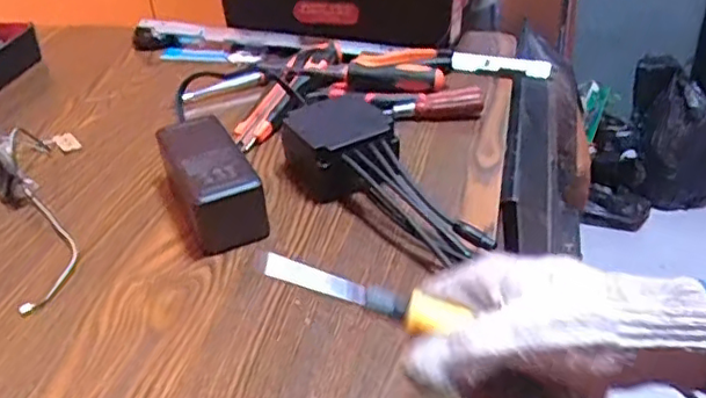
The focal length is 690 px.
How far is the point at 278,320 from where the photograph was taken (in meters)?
0.446

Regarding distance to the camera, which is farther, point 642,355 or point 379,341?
point 379,341

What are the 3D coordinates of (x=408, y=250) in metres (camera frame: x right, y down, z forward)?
(0.040, 0.037, 0.503)

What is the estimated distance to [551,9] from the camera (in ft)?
4.585

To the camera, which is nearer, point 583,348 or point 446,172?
point 583,348

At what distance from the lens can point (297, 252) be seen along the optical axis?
0.525 m

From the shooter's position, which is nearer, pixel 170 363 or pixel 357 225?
pixel 170 363

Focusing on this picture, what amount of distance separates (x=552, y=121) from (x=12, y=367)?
0.679 metres

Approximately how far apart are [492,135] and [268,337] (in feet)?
1.020

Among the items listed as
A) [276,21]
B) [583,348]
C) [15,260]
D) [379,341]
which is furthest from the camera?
[276,21]

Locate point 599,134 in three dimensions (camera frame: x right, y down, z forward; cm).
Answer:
(66.6, -17.5, 187.4)

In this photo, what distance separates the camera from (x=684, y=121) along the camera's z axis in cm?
166.3

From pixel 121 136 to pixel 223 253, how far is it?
0.763ft

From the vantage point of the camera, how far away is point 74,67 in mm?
840

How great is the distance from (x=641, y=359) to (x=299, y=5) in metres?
0.585

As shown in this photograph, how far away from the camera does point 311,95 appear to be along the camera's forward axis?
0.695 m

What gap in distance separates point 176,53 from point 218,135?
1.030 ft

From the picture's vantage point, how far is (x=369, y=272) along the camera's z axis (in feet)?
1.629

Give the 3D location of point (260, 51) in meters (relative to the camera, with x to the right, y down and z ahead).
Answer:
(-0.109, -0.173, 0.819)

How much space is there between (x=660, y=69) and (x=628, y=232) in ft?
1.288

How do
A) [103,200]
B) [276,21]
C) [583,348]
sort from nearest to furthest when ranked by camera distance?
[583,348] → [103,200] → [276,21]

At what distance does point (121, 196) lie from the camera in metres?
0.583

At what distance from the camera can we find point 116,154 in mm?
646
